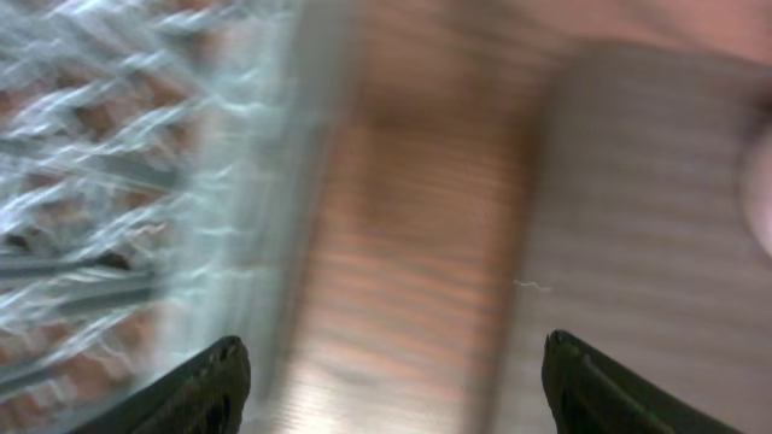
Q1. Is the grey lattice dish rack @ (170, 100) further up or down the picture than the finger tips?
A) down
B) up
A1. B

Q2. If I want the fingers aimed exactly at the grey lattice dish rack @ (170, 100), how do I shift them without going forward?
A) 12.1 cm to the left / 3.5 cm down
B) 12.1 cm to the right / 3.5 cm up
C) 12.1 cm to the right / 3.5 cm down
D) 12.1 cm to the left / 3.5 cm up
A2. D

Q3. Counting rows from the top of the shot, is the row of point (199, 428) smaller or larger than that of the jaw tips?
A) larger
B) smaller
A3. A

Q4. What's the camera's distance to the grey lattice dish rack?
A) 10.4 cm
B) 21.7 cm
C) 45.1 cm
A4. B

